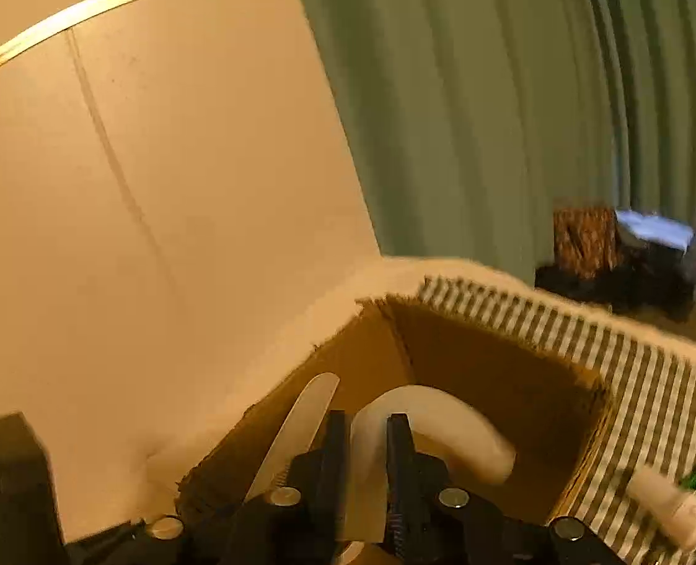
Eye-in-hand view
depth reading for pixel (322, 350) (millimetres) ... 302
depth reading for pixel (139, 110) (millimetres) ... 363
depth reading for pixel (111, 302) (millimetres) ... 396
